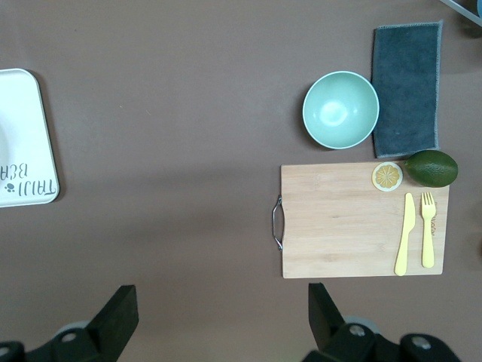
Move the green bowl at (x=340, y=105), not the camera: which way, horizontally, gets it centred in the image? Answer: left
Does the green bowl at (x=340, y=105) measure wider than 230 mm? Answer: no
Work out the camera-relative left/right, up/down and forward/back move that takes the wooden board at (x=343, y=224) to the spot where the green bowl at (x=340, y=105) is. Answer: left: 19 mm, up: 228 mm and back: 40 mm
